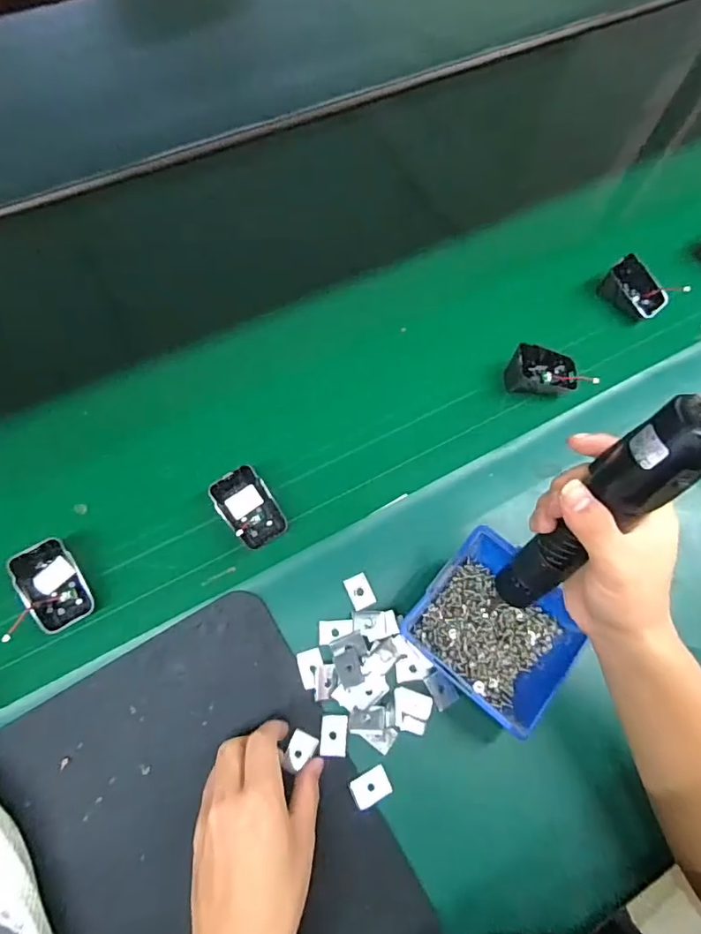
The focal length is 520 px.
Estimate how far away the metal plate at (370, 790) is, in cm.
39.5
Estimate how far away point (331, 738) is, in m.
0.41
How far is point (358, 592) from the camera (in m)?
0.45
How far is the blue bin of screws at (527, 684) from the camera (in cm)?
42.2
